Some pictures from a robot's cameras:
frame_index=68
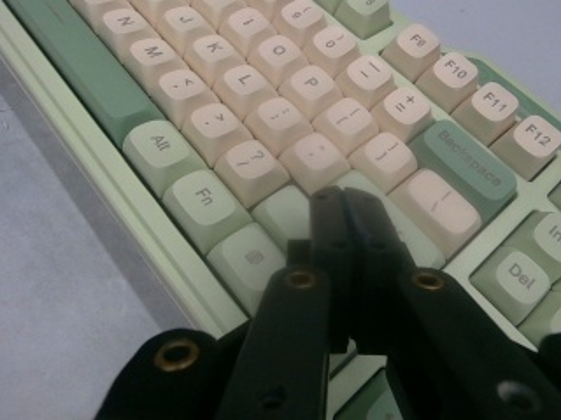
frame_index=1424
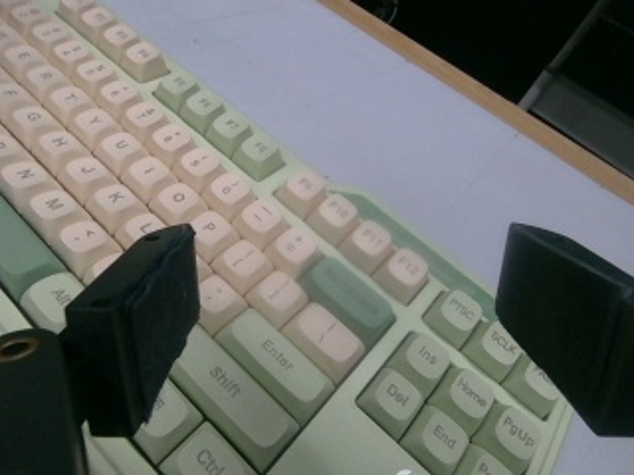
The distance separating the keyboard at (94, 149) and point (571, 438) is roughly 9.7 inches.
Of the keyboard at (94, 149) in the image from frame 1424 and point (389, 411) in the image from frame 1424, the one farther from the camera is the keyboard at (94, 149) in the image from frame 1424.
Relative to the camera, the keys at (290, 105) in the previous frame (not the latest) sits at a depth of 5.1 inches.
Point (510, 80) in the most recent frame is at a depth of 59.7 inches.
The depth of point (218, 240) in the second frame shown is 6.5 inches.
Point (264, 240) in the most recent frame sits 6.8 inches from the camera.
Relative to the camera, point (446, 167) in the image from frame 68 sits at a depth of 4.8 inches.
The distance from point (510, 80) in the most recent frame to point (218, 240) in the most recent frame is 64.1 inches.
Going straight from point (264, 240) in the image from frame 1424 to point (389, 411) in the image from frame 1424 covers 3.1 inches.
